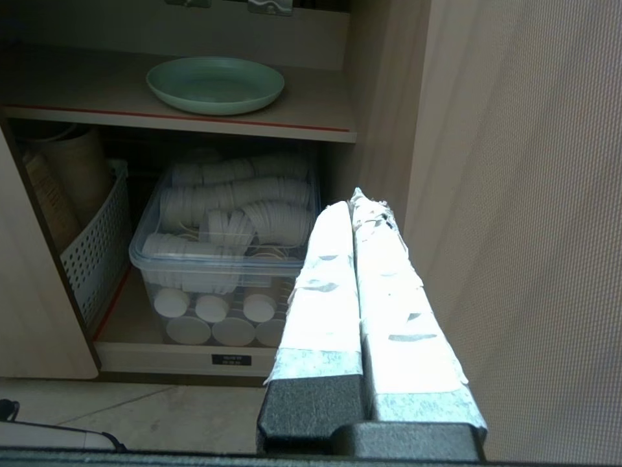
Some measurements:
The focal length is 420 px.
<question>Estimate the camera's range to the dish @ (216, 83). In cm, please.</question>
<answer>68.6</answer>
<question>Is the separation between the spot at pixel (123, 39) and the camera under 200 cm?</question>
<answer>yes</answer>
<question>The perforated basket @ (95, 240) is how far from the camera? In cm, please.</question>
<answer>76.8</answer>
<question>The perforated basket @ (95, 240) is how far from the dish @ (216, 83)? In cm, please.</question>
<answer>36.3</answer>
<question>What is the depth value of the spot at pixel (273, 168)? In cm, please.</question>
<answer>89.1</answer>
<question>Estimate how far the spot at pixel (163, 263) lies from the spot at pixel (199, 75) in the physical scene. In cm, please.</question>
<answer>31.4</answer>
